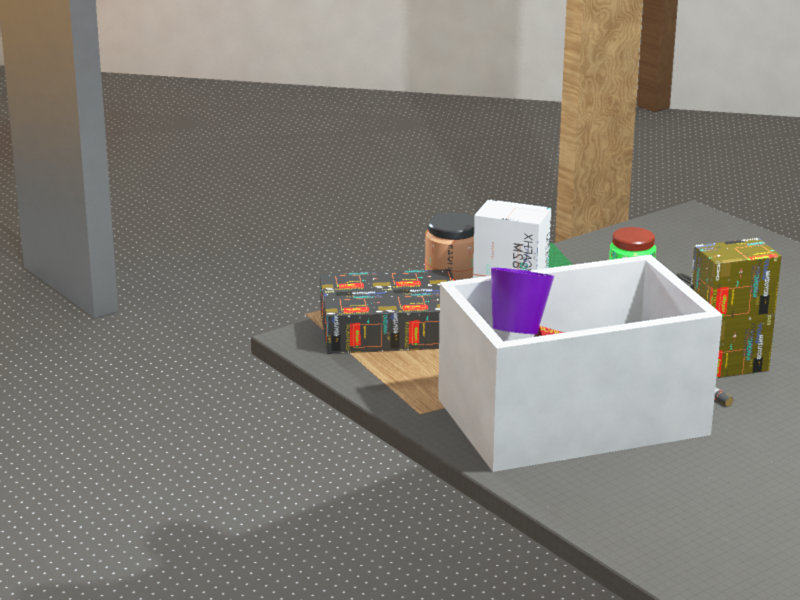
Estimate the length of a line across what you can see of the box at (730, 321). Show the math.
Actual size ≈ 18.7 cm
Edge pixels: (726, 376), (738, 240)
Apparent size = √((738 - 726)² + (376 - 240)²) = 137 px
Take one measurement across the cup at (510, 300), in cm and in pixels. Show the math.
Actual size ≈ 6.7 cm
Edge pixels: (492, 298), (545, 304)
Apparent size = √((545 - 492)² + (304 - 298)²) = 53 px
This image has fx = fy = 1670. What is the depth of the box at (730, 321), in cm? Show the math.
Distance from the camera = focal length · actual size / apparent size = 1670 · 18.7 / 137 = 227.9 cm
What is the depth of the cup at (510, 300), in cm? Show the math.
Distance from the camera = focal length · actual size / apparent size = 1670 · 6.7 / 53 = 211.1 cm
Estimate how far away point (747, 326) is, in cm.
226.5
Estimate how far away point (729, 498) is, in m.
2.001
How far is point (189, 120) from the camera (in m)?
5.511
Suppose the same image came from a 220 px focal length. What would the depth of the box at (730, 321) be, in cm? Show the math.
Distance from the camera = focal length · actual size / apparent size = 220 · 18.7 / 137 = 30.0 cm
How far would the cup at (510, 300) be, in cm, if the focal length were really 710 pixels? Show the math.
Distance from the camera = focal length · actual size / apparent size = 710 · 6.7 / 53 = 89.8 cm
